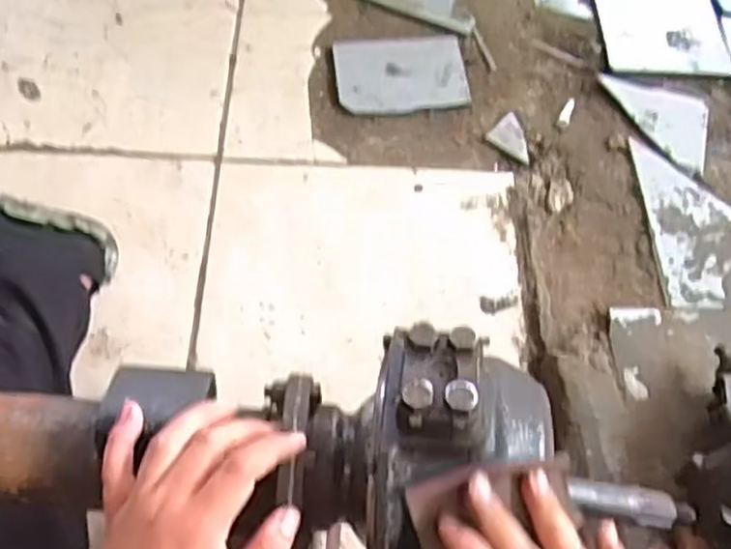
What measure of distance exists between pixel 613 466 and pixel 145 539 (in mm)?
551

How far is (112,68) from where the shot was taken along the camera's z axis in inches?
42.66

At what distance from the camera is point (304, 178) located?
1014 millimetres

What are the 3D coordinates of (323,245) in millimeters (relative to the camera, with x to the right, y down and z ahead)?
(-53, -37, 971)

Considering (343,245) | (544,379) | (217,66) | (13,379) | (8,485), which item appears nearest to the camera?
(8,485)

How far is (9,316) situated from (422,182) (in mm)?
528

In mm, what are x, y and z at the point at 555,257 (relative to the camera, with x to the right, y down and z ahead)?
(243, -22, 979)

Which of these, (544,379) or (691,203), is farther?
(691,203)

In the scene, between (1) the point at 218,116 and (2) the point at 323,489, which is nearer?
(2) the point at 323,489

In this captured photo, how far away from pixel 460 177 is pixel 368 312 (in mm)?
234

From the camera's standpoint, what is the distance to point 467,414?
17.18 inches

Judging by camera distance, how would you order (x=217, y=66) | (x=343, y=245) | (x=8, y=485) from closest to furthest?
(x=8, y=485) < (x=343, y=245) < (x=217, y=66)

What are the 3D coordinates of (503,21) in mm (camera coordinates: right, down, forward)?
(208, -383, 1158)

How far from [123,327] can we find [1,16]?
54.6cm

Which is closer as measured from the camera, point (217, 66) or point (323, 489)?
point (323, 489)

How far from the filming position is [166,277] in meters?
0.937

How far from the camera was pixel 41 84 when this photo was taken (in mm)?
1058

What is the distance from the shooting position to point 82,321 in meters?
0.836

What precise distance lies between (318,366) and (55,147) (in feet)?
1.543

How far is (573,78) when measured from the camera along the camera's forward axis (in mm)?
1118

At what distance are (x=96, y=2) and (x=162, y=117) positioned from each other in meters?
0.242

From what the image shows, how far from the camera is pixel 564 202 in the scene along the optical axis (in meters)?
1.014

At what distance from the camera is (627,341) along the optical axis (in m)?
0.900
